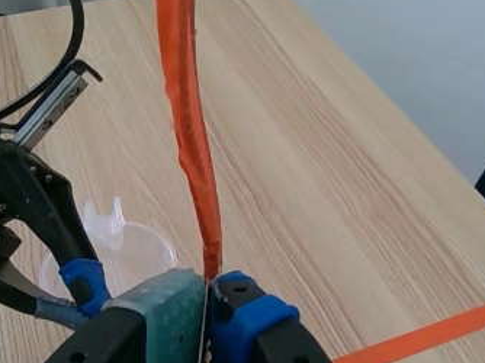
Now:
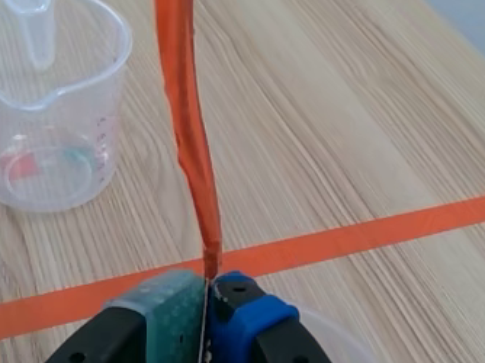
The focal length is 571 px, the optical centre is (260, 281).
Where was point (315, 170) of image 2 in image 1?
[319, 309]
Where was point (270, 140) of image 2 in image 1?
[285, 286]
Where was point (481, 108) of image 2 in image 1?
[457, 230]
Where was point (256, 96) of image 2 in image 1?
[274, 247]
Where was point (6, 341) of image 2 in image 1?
out of view
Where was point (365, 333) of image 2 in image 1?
out of view
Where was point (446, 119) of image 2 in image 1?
[426, 247]
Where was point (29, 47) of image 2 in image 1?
[109, 257]
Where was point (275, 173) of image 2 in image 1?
hidden
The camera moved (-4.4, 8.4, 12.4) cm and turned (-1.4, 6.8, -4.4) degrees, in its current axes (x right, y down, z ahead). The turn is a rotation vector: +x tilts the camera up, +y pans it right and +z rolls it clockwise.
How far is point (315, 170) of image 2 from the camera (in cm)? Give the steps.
In image 1: (319, 309)
Lens distortion: small
Without the rotation = (319, 309) rotated by (1.4, -6.8, 4.4) degrees = (249, 297)
Shift in y = 297 - 170 = 127 px
Pixels from centre = 297 - 281 = 16 px
Depth = (focal length · move down - pixels from centre · move ahead) / shift = (571 · 8.4 - 16 · 12.4) / 127 = (4796.4 - 198.4) / 127 = 4598 / 127 = 36.2 cm
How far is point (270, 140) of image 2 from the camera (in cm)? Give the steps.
In image 1: (285, 286)
Lens distortion: small
Without the rotation = (285, 286) rotated by (1.4, -6.8, 4.4) degrees = (217, 271)
Shift in y = 271 - 140 = 131 px
Pixels from centre = 271 - 281 = -10 px
Depth = (focal length · move down - pixels from centre · move ahead) / shift = (571 · 8.4 - (-10) · 12.4) / 131 = (4796.4 - (-124)) / 131 = 4920.4 / 131 = 37.6 cm
